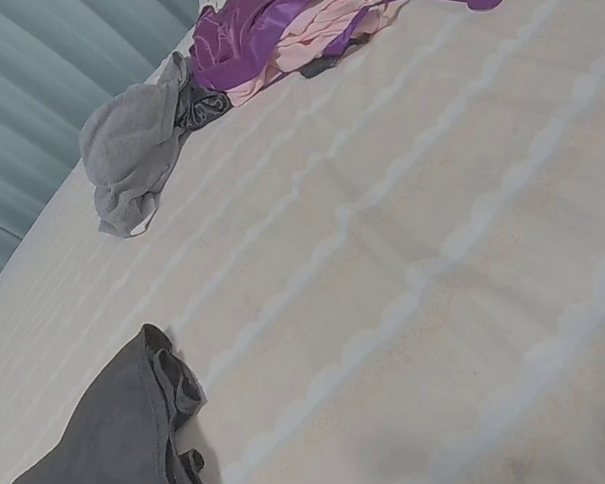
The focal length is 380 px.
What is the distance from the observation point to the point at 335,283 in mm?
242

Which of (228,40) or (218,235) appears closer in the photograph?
(218,235)

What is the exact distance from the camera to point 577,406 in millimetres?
133

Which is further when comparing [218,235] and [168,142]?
[168,142]

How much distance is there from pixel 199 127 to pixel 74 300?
32.5 centimetres

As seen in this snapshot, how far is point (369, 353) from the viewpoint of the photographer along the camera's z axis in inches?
7.85

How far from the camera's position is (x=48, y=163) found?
1.42 metres

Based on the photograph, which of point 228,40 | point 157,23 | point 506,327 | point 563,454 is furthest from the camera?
point 157,23

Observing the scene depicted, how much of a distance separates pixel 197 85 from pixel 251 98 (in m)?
0.11

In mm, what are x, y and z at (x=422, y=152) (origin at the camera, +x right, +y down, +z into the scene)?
(84, -63, 264)

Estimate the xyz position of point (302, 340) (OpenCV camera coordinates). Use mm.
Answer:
(1, 61, 230)

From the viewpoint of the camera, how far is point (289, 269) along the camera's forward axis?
0.27m

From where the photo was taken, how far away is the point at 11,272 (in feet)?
3.44

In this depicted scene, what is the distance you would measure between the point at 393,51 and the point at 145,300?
354mm

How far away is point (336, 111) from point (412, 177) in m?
0.13

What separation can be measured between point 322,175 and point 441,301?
0.16 meters

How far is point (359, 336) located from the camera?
0.687 ft

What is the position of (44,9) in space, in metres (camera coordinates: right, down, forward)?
(-0.928, -0.947, 1.157)

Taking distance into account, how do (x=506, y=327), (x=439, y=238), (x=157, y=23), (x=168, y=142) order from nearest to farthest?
(x=506, y=327)
(x=439, y=238)
(x=168, y=142)
(x=157, y=23)

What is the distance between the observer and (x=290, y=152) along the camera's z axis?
1.188ft

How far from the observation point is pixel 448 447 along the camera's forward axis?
0.488ft

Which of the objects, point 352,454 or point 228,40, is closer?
point 352,454

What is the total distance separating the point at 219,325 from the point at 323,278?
3.65 inches
